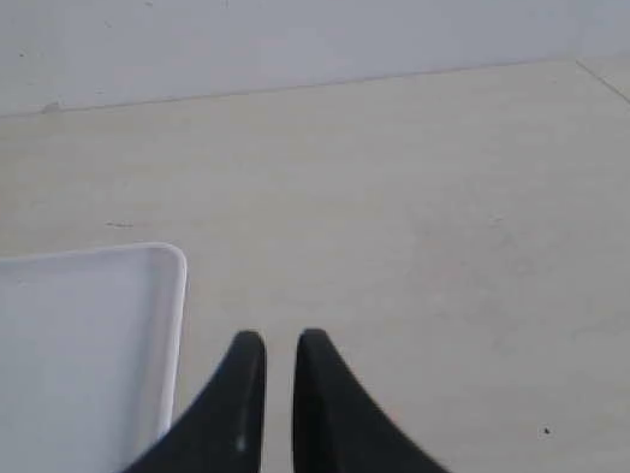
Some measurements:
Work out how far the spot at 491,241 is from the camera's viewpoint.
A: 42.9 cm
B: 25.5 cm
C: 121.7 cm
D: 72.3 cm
A
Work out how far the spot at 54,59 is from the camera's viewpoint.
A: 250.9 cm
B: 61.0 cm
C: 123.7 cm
B
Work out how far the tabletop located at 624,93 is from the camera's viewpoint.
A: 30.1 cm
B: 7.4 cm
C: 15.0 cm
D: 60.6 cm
D
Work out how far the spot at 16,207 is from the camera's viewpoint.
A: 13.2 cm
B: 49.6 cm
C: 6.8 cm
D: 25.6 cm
B
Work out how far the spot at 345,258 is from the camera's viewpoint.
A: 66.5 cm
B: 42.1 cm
B
